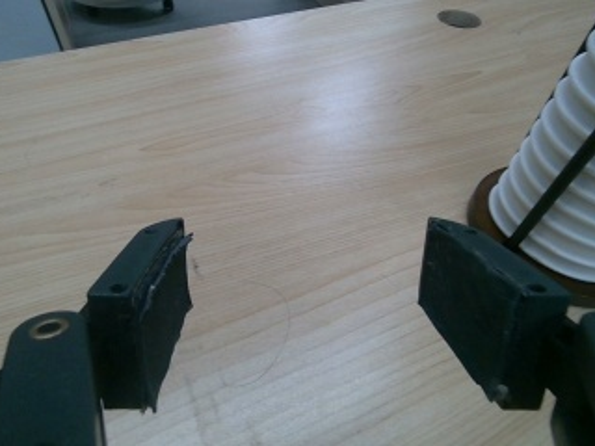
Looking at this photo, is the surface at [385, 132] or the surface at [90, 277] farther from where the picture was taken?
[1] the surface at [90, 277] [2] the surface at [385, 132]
2
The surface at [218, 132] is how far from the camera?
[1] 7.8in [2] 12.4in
2
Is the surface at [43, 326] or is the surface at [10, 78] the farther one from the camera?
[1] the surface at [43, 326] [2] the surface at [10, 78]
2
